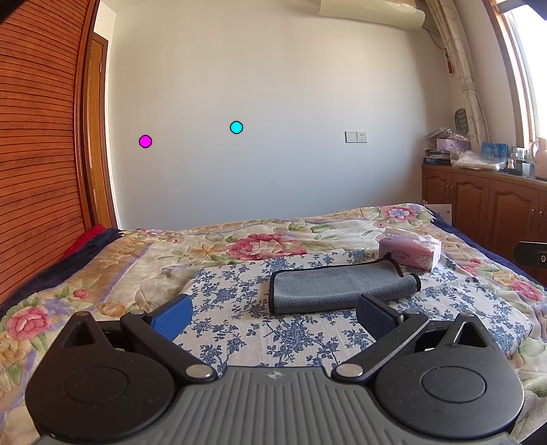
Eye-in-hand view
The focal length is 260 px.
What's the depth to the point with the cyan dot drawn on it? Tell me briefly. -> 1.621 meters.
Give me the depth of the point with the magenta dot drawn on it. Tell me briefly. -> 1.604 meters, roughly.
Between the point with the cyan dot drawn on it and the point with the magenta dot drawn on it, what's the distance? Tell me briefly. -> It's about 0.691 meters.
